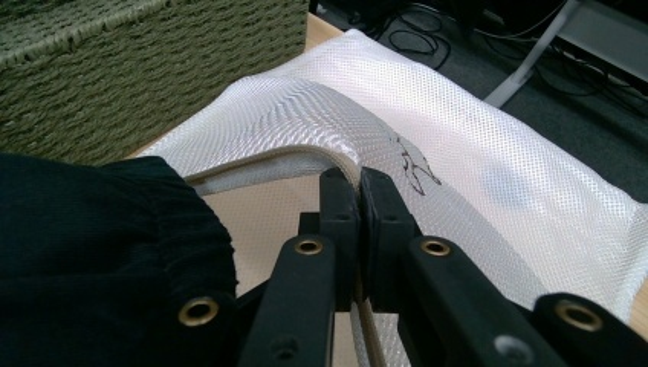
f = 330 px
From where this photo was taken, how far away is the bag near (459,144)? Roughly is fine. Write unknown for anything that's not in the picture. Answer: 34 centimeters
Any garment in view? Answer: yes
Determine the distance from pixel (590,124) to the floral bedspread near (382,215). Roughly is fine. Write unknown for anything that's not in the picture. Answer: unknown
